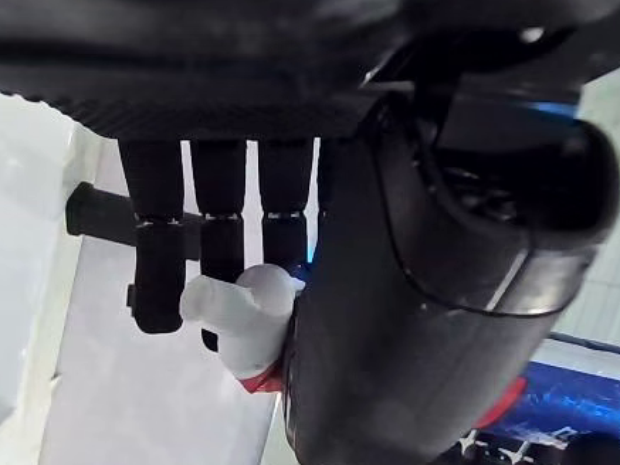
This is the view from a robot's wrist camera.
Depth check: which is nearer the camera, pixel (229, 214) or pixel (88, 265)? pixel (229, 214)
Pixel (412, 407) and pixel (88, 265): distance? 587mm
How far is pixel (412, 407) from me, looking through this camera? 69mm
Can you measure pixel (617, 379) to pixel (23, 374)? 530mm
